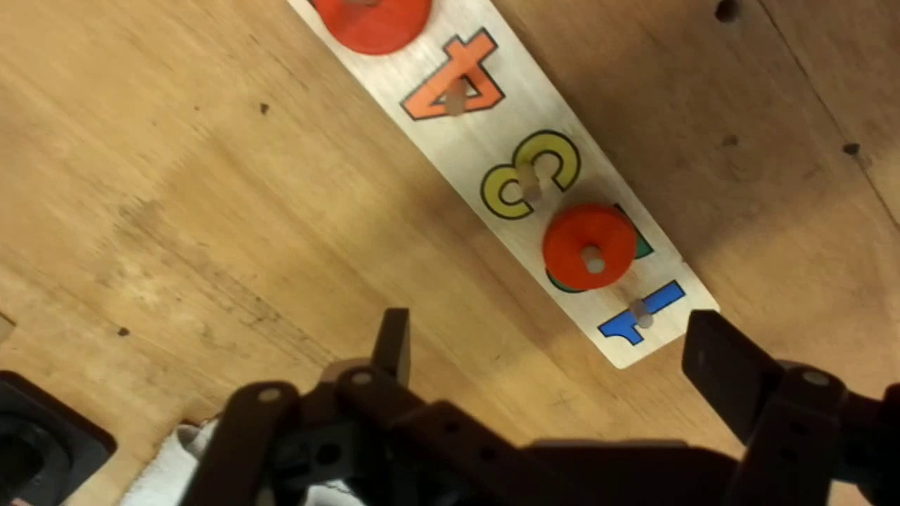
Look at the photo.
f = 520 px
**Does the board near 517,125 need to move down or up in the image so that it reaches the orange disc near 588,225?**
down

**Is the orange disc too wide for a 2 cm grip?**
yes

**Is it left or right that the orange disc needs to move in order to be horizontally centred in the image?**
left

